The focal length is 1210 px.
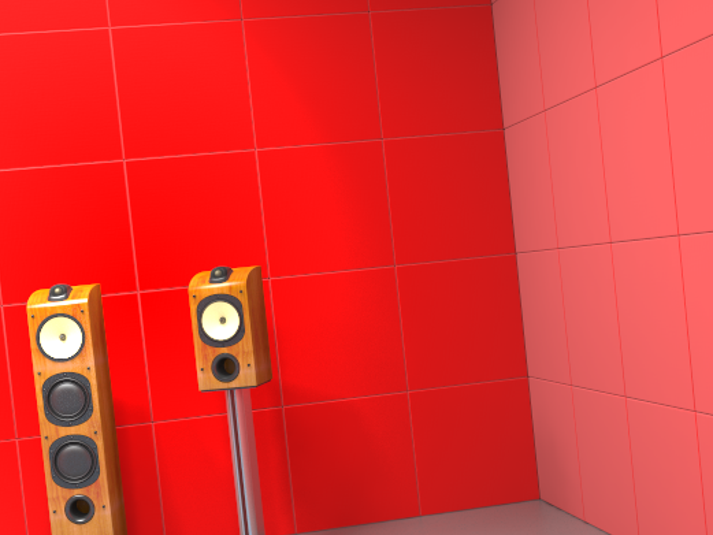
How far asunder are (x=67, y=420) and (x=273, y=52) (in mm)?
1633

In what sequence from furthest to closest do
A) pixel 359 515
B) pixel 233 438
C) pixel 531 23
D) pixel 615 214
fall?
1. pixel 359 515
2. pixel 531 23
3. pixel 233 438
4. pixel 615 214

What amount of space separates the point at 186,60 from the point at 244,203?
0.58 m

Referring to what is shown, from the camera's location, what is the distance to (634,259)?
12.2ft

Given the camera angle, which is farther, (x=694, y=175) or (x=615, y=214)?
(x=615, y=214)

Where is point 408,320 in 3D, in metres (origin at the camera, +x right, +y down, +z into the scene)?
(0.21, 0.21, 4.79)

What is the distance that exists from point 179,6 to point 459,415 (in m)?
1.92

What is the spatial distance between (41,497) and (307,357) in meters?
1.12

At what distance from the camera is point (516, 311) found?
487 cm

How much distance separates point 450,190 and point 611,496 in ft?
4.58

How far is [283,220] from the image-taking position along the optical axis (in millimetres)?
4715

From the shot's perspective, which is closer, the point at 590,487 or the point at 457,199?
the point at 590,487

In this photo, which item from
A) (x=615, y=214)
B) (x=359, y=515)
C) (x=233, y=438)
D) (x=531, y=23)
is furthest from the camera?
(x=359, y=515)

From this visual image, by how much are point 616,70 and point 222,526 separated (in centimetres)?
226

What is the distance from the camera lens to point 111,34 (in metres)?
4.61

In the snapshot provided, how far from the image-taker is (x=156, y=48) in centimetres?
464

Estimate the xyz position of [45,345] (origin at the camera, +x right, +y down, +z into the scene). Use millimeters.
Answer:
(-1033, 260, 4050)

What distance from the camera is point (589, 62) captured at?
393cm

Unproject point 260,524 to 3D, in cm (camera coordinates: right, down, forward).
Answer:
(-33, 90, 422)

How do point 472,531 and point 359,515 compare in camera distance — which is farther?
point 359,515

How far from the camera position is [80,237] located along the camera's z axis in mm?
4578

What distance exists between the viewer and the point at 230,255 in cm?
467

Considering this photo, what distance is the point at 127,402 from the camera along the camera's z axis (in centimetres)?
459
